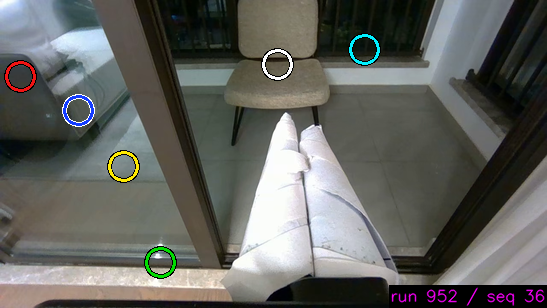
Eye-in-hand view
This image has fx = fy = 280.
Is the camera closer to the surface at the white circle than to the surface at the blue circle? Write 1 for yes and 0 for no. 0
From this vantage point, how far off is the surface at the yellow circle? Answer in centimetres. 83.1 centimeters or so.
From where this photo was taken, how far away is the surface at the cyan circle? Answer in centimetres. Somewhere near 218.9 centimeters.
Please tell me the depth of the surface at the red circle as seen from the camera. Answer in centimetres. 59.7 centimeters from the camera.
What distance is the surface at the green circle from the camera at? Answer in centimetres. I'd say 121.6 centimeters.
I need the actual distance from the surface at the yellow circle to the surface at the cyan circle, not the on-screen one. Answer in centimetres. 202.0 centimeters
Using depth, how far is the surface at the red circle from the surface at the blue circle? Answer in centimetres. approx 12.2 centimeters
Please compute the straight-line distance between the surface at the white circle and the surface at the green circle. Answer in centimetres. Looks like 142.5 centimeters.
